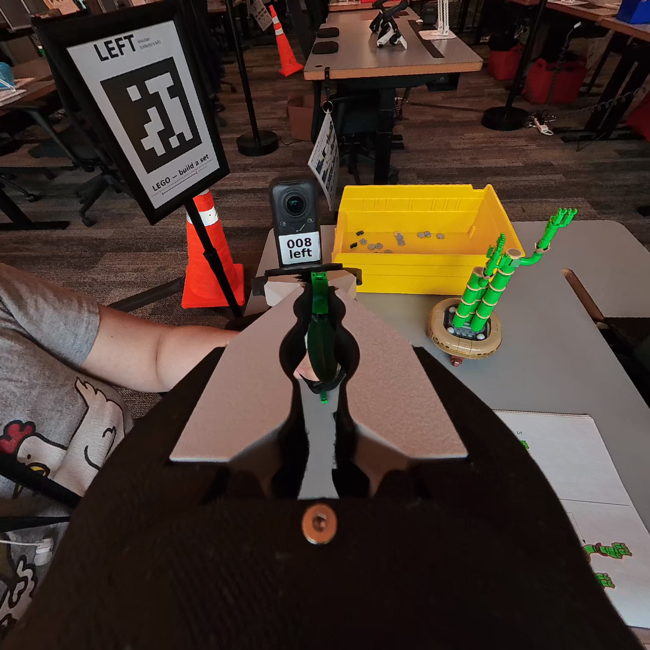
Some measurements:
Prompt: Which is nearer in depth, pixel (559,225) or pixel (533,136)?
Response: pixel (559,225)

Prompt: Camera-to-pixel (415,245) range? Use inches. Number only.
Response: 25

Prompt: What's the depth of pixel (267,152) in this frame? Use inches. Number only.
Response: 103

